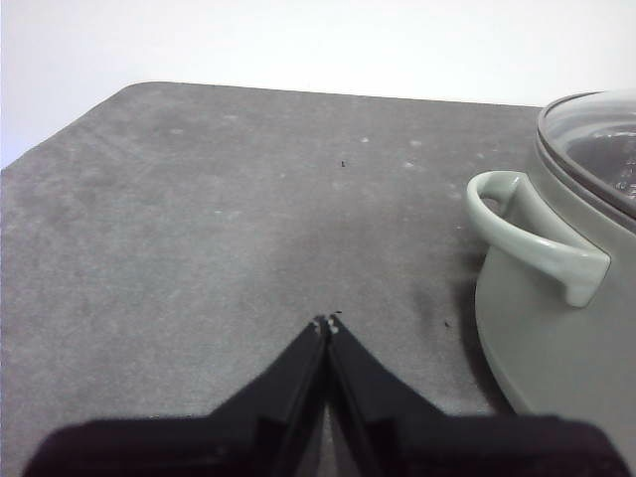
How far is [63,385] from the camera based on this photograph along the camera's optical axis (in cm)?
24.9

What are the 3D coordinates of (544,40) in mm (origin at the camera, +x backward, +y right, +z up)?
(-694, 335, 305)

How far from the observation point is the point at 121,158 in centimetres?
49.0

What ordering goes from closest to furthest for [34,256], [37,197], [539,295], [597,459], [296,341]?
[597,459] → [296,341] → [539,295] → [34,256] → [37,197]

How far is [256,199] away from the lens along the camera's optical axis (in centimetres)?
43.1

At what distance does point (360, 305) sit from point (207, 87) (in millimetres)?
550

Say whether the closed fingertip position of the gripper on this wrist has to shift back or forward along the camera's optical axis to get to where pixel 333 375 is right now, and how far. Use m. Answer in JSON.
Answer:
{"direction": "back", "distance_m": 0.028}

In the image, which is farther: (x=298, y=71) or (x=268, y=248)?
(x=298, y=71)

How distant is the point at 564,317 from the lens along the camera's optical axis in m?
0.195

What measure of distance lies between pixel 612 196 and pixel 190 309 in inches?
9.72

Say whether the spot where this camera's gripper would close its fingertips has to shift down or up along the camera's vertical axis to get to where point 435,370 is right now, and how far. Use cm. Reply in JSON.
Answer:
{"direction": "down", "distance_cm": 5.2}

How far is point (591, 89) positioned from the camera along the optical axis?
2.416 feet

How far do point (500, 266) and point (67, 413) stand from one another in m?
0.244

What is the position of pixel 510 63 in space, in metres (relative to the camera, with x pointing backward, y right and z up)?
(-0.714, 0.291, 0.277)

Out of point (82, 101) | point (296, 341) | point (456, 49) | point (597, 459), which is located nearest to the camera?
point (597, 459)

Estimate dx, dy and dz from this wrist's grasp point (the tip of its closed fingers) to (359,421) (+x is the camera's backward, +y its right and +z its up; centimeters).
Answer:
(5.5, 0.6, -0.4)

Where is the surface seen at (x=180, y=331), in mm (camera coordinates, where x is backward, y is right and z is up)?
(-286, -92, -58)

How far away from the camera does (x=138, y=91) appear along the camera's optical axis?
0.695 m

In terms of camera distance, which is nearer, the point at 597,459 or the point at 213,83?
the point at 597,459

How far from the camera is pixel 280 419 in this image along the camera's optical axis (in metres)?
0.076

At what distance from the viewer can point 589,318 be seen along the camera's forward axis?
7.21 inches

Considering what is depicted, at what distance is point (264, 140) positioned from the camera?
555 millimetres

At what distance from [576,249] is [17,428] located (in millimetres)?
273

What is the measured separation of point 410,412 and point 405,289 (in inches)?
10.09

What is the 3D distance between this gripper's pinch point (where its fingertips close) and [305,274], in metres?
0.208

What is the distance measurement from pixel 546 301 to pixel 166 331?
21.8 centimetres

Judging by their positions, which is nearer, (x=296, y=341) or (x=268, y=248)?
(x=296, y=341)
